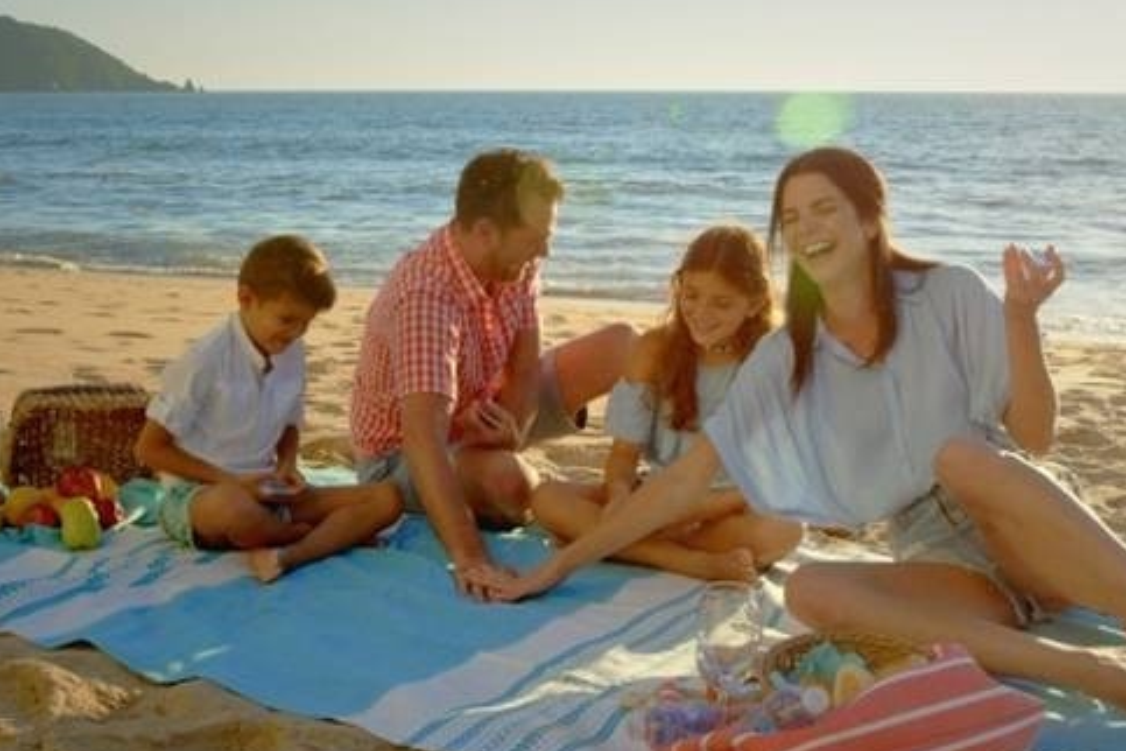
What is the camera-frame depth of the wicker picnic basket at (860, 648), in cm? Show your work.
Opposite edges: (768, 650), (923, 656)
True size across the line of sight ~ 33.6 cm
Apparent size = sqrt((923 - 768)**2 + (656 - 650)**2) = 155 px
Focal length ~ 1530 px
Depth = focal length * true size / apparent size = 1530 * 33.6 / 155 = 331.7 cm
